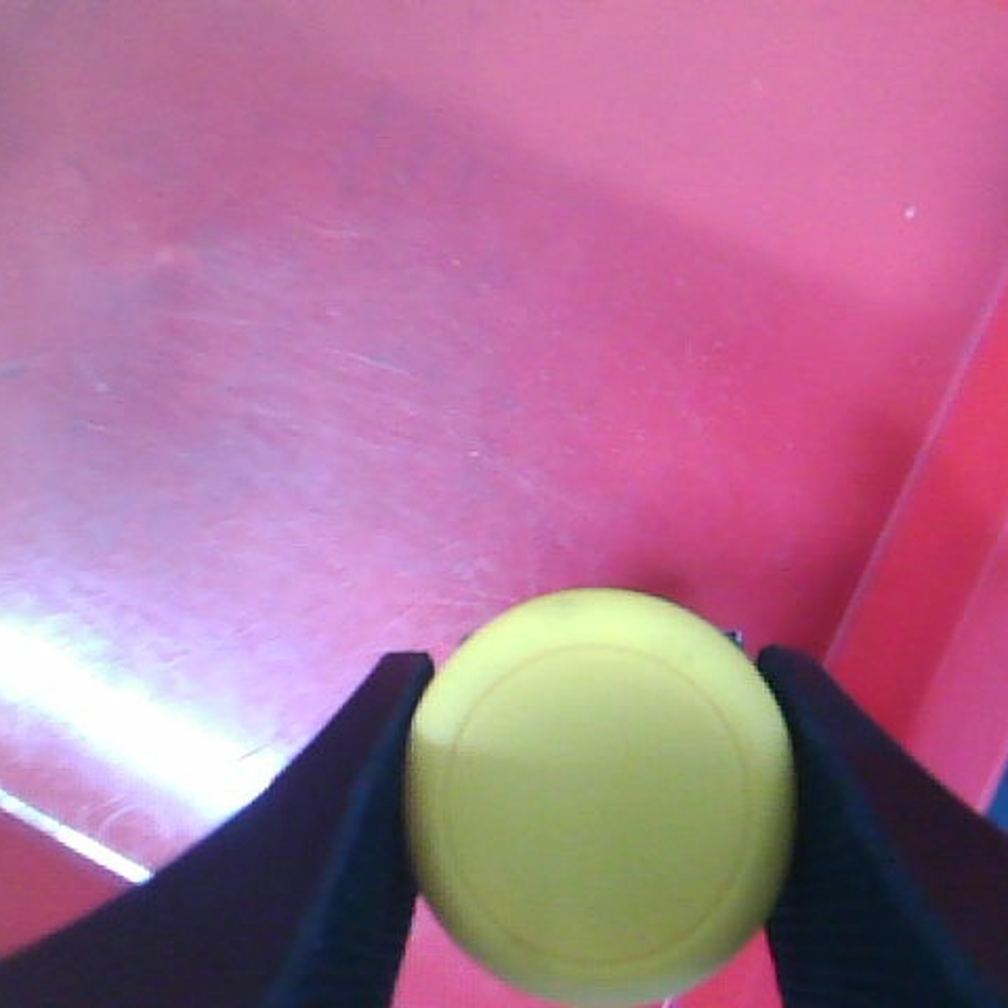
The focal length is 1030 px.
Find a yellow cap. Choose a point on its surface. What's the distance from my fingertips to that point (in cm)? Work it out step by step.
Where the fingertips would meet: pixel (591, 730), depth ≈ 12.0 cm
Yellow cap: pixel (601, 782), depth ≈ 9.9 cm
Ahead = object depth - fingertip depth = 9.9 - 12.0 = -2.1 cm
Right of the fingertips ≈ 0.1 cm
Down from the fingertips ≈ 0.0 cm
Straight-line distance = √(ahead² + right² + down²) = √((-2.1)² + 0.1² + 0.0²) = 2.1 cm
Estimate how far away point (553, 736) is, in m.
0.100
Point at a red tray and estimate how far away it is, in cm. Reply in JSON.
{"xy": [358, 326], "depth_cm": 20.2}
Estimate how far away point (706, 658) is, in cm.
10.5
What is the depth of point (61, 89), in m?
0.213
